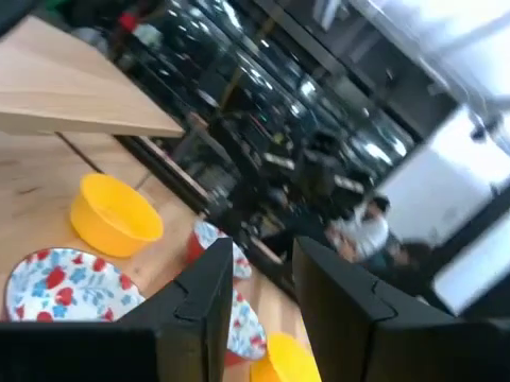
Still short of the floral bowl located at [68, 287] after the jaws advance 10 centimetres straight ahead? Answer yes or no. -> yes
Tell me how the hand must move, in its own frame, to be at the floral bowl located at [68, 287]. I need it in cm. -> left 15.1 centimetres / down 11.7 centimetres / forward 14.8 centimetres
